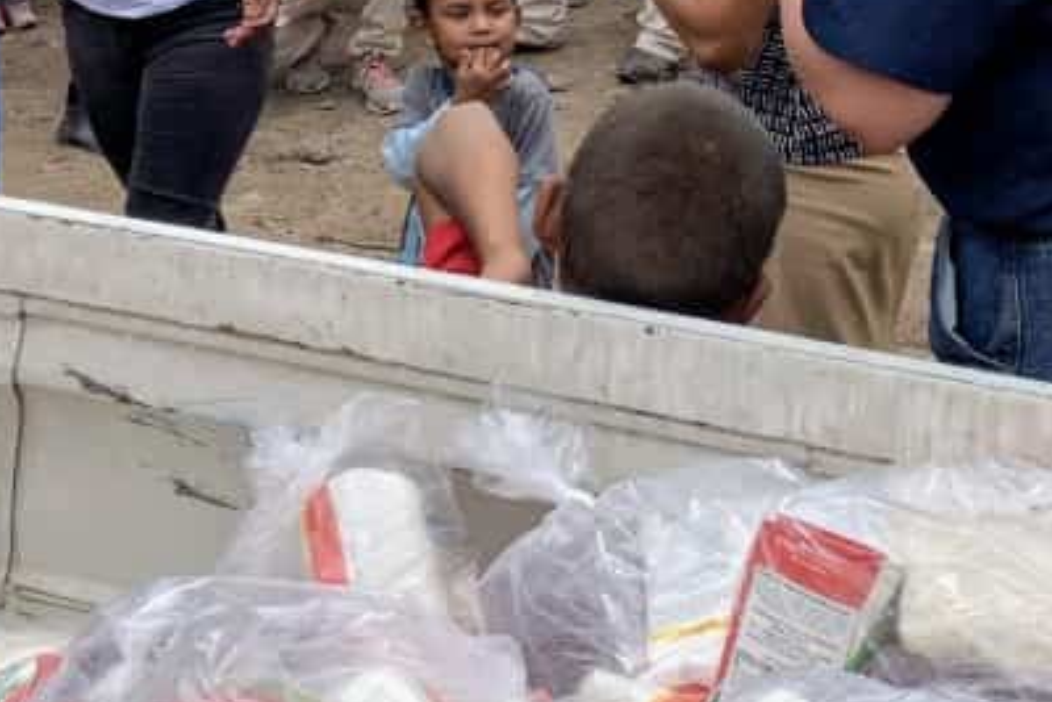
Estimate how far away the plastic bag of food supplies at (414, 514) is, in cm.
242.6
